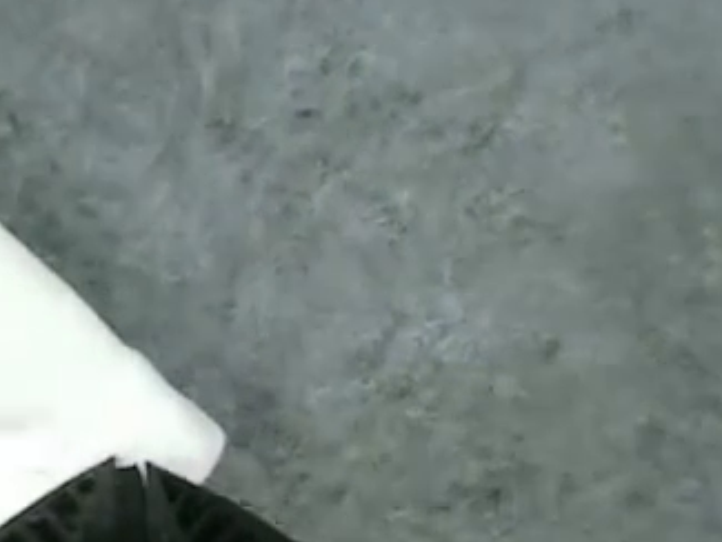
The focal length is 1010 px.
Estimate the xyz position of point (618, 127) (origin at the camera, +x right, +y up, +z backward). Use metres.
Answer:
(0.039, 0.022, -0.163)

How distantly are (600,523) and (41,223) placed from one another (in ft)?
0.35

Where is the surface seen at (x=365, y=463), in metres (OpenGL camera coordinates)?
(0.001, -0.031, -0.164)

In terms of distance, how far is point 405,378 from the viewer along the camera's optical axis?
0.16 metres

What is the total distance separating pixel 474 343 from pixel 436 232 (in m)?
0.02

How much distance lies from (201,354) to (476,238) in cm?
4.7

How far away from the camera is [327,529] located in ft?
0.54

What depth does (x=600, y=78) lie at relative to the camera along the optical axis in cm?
16.2

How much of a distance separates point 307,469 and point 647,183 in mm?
70

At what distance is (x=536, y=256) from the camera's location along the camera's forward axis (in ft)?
0.54

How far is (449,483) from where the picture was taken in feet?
0.55

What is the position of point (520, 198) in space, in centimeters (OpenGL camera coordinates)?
(2.4, 1.1, -16.2)

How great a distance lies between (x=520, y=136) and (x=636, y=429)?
5.4 cm

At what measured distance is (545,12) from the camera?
162 mm

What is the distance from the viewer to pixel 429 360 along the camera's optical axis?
0.16m

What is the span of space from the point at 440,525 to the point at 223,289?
0.178ft

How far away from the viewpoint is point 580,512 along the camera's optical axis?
0.577ft

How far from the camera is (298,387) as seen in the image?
0.16 m
